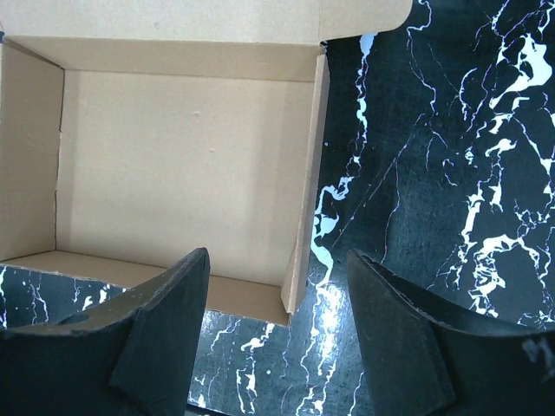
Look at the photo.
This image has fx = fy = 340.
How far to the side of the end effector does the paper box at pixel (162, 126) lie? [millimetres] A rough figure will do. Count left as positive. 106
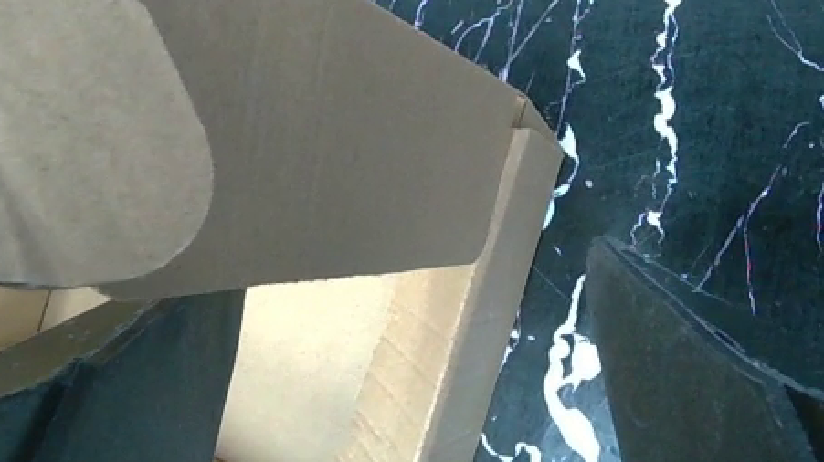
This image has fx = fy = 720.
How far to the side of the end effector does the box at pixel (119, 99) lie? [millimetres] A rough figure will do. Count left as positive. 29
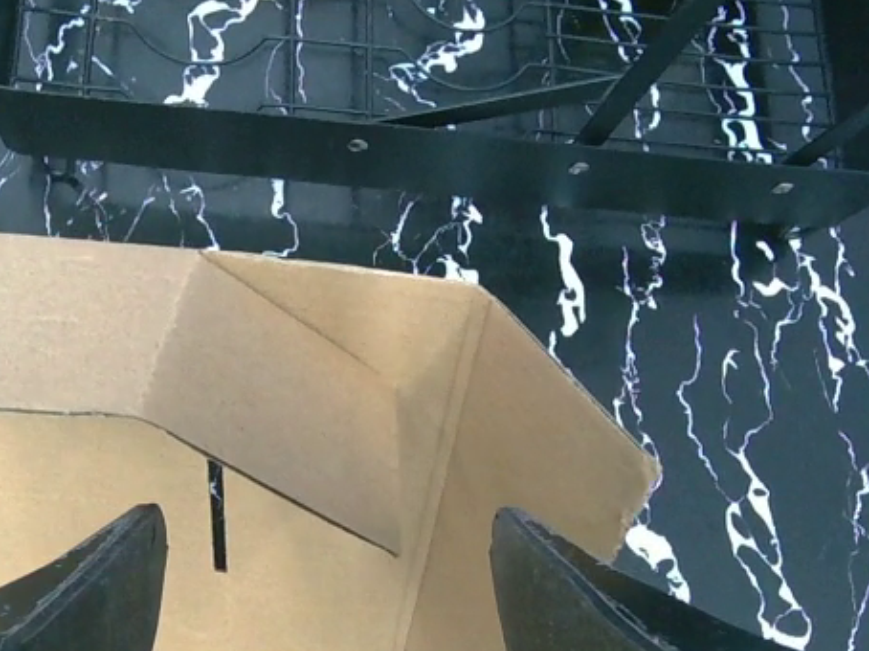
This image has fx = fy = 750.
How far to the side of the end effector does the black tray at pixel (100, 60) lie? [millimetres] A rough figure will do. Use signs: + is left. 110
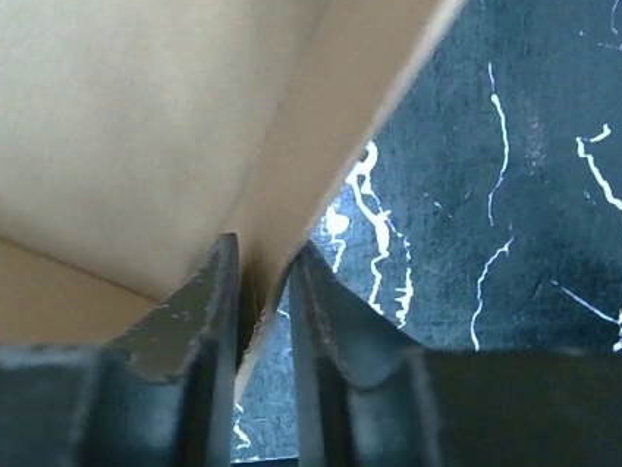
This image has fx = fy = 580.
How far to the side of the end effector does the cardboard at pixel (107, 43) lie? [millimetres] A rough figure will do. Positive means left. 45
